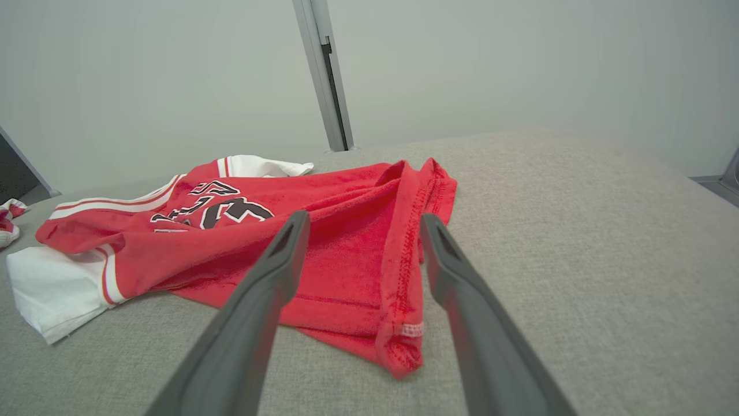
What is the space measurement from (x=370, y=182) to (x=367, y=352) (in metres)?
0.15

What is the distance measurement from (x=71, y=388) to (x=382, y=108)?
0.66m

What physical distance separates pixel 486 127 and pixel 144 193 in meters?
0.70

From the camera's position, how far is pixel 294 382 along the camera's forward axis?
163 millimetres

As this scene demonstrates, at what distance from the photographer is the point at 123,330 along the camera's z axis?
0.21m

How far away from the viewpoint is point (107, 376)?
0.18m

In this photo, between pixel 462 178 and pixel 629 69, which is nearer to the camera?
pixel 462 178

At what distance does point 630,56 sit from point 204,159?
3.434ft

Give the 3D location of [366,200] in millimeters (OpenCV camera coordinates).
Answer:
(-1, -3, 185)

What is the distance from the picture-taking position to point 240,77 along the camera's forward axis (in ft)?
2.13

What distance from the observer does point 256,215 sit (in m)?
0.25

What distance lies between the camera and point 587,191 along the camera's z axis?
260 mm

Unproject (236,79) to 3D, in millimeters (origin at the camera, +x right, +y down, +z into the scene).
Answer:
(-304, -292, 651)

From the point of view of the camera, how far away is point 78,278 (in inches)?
9.04

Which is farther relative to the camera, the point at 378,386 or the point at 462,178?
the point at 462,178

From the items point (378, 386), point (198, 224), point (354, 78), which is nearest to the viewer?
point (378, 386)

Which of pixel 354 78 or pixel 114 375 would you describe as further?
pixel 354 78

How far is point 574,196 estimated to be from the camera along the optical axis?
257mm

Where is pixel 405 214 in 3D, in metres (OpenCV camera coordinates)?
(0.021, 0.005, 0.159)

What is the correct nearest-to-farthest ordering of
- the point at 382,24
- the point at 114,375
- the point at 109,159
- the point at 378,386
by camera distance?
1. the point at 378,386
2. the point at 114,375
3. the point at 382,24
4. the point at 109,159

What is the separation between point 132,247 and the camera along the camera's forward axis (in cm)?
22.6

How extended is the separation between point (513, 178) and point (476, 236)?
102 mm

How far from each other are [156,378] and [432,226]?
0.21 m
